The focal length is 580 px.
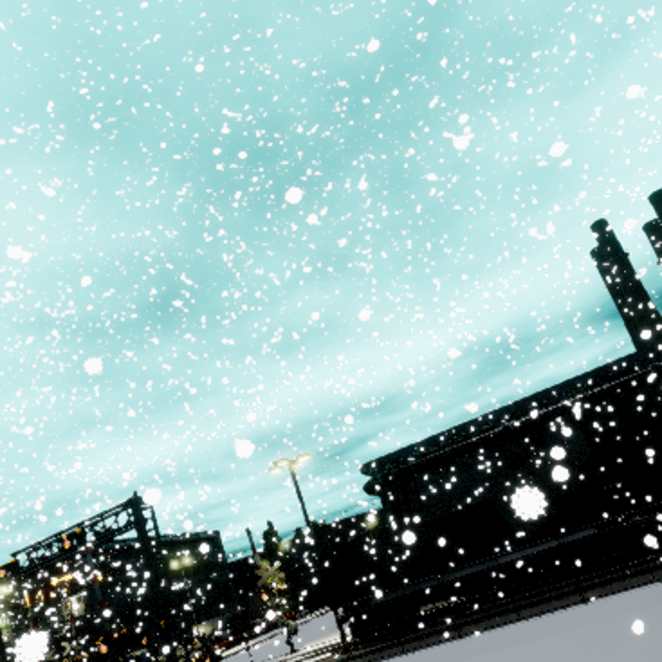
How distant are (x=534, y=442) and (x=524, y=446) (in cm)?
78

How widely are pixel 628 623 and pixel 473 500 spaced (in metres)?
29.6

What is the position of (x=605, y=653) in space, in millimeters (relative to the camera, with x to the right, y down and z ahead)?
(5279, 6262, 10222)

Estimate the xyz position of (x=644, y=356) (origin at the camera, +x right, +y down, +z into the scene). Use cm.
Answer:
(2069, 207, 3808)

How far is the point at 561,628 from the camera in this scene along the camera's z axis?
580 inches

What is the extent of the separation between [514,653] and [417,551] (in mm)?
11824

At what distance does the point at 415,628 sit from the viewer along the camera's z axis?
69.8 feet

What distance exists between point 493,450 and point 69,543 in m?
29.0

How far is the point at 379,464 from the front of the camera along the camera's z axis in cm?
4322

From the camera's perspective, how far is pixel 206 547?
8120 millimetres

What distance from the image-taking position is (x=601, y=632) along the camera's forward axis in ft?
39.3

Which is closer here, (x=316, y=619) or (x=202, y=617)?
(x=316, y=619)

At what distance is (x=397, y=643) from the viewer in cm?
1945

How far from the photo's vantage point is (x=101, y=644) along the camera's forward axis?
2062 centimetres

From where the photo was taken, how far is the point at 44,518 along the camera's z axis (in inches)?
571

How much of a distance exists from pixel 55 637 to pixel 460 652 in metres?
53.1

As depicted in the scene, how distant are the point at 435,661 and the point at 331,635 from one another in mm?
19565

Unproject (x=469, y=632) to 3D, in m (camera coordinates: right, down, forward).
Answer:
(4.57, 10.00, 17.60)

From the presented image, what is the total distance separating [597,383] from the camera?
39.4 meters
